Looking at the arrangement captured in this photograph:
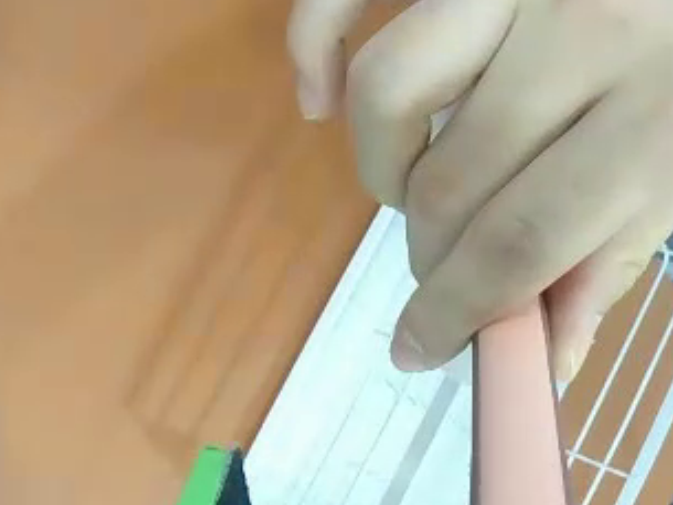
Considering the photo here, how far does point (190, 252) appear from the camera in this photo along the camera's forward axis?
1.653 feet

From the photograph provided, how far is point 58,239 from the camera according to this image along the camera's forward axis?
1.464ft

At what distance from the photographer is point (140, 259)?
483 mm

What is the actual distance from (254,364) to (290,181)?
0.13 metres

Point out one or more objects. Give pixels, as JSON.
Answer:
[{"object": "pink handle", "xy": [517, 461]}]

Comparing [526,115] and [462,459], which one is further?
[462,459]

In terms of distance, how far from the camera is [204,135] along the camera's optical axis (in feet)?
1.61

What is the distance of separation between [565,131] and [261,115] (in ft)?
1.13

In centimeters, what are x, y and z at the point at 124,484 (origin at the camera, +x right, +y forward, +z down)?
(-14.3, 50.5, 15.1)

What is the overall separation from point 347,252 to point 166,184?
15.7 centimetres

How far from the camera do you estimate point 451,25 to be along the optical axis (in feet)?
0.62

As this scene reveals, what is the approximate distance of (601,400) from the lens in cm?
84.2

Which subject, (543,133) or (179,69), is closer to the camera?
(543,133)

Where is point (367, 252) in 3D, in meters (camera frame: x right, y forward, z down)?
(0.022, 0.589, 0.000)

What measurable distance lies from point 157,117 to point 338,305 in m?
0.20

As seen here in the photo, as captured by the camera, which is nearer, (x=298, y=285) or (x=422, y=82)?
(x=422, y=82)

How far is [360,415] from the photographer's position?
0.62 m

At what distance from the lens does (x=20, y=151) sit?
422 millimetres
